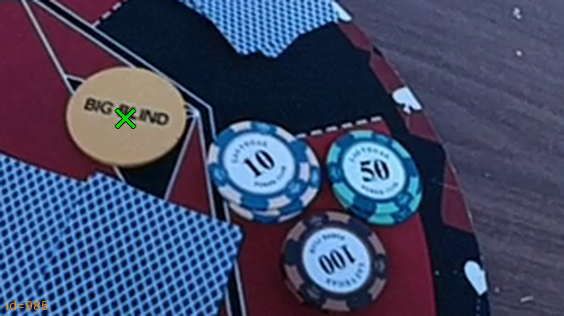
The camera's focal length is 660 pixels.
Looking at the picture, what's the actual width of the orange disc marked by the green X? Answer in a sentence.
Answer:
The orange disc marked by the green X has a width of 1.9 inches.
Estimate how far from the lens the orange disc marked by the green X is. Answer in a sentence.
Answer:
Measured from the camera, the orange disc marked by the green X is 10.1 inches away.
